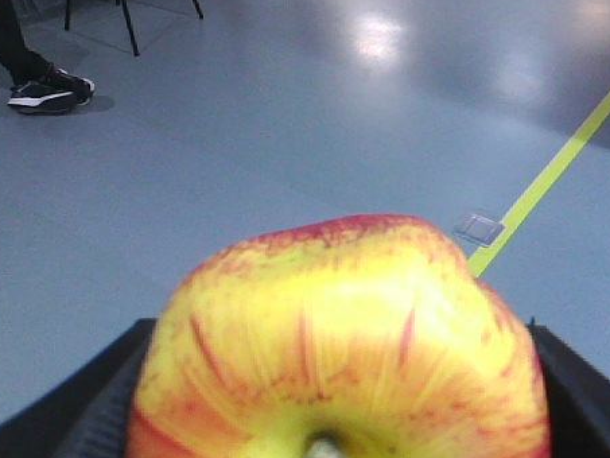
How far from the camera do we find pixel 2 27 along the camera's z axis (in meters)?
2.483

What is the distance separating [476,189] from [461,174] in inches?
3.60

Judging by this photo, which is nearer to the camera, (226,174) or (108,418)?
(108,418)

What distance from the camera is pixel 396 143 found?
2.303m

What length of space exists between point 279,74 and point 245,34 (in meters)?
0.451

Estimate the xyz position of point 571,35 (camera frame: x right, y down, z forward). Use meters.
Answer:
(1.194, -0.867, 2.900)

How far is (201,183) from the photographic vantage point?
2.181 m

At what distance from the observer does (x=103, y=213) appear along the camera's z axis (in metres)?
2.089

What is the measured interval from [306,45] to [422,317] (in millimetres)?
2992

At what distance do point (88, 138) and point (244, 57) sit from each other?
80.3 centimetres

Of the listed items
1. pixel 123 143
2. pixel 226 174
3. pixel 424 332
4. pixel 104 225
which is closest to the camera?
pixel 424 332

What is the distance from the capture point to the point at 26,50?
251.1cm

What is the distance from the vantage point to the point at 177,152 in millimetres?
2332

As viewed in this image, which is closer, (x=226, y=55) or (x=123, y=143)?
(x=123, y=143)

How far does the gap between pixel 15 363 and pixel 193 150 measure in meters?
0.955

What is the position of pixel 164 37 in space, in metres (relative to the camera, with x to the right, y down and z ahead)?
(-0.647, -0.891, 3.104)

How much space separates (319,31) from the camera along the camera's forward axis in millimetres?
3070

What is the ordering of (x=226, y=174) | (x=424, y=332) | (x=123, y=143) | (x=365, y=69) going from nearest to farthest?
(x=424, y=332) → (x=226, y=174) → (x=123, y=143) → (x=365, y=69)

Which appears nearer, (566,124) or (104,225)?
(104,225)

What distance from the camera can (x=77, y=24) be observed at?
327.2 centimetres

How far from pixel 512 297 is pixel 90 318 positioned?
1.082 metres

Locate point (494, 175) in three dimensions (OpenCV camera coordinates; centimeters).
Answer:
(61.4, -17.2, 211.6)

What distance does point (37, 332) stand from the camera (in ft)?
5.672
